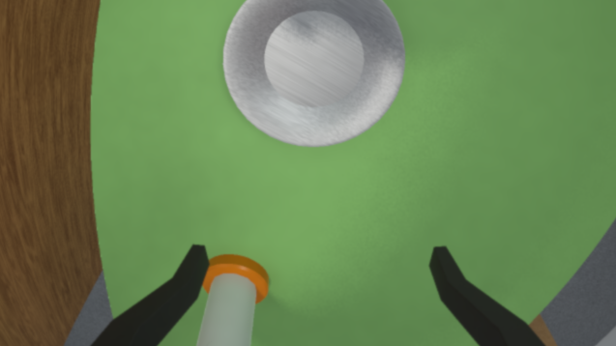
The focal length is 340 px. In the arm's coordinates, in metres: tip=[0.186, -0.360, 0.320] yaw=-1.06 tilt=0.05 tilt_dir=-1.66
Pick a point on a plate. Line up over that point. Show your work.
Plate: at (313, 58)
Spot straight below the gripper: (310, 77)
Error right in the picture ≈ 0.002 m
Error up in the picture ≈ 0.017 m
Picture right, in the arm's axes = (cos(yaw), sin(yaw)) = (cos(-1.06), sin(-1.06)) = (0.489, -0.872)
Picture up, in the arm's axes = (-sin(yaw), cos(yaw)) = (0.872, 0.489)
Move = error right × picture right + error up × picture up = 0.002 × (0.489, -0.872) + 0.017 × (0.872, 0.489) = (0.016, 0.007) m
Target = tip + move = (0.186, -0.360) + (0.016, 0.007) = (0.202, -0.353) m
Length of the move = √(0.016² + 0.007²) = 0.017 m
Lined up before the move (within 0.02 m)? 0.017 < 0.02, so yes
